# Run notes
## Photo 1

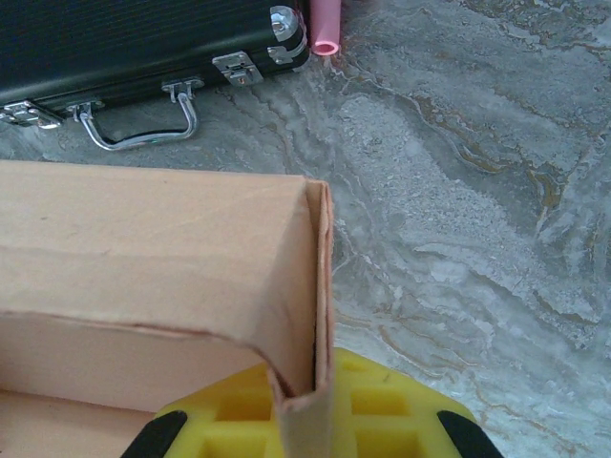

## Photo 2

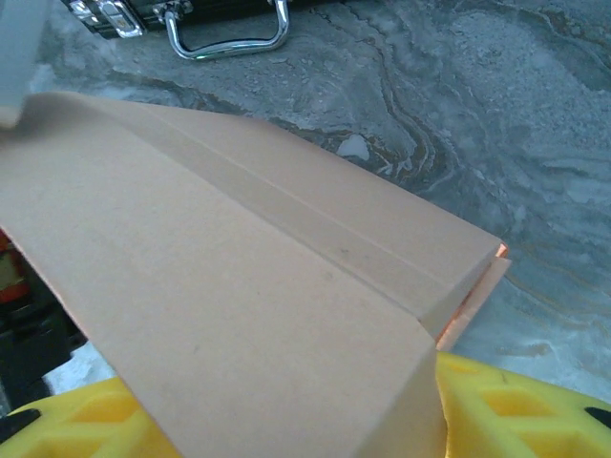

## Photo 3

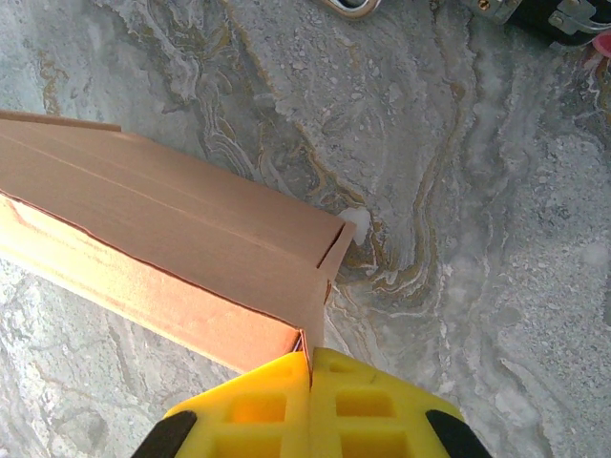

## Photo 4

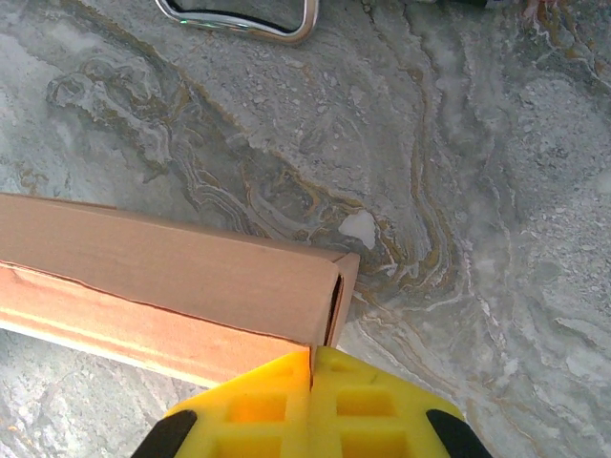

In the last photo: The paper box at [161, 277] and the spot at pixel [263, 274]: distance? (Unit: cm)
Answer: 2.8
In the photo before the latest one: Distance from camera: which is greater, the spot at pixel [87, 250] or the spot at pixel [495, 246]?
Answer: spot at pixel [495, 246]
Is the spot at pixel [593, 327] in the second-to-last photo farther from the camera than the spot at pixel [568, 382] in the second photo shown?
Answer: yes
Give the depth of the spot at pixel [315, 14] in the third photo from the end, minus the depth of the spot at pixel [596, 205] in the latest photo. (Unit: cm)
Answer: 10.9
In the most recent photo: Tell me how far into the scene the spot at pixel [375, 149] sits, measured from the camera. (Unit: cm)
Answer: 20.8
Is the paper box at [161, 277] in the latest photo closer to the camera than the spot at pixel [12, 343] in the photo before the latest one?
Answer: yes
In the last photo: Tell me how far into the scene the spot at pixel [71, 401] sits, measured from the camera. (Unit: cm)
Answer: 22.9
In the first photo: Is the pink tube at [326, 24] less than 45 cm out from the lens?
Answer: yes
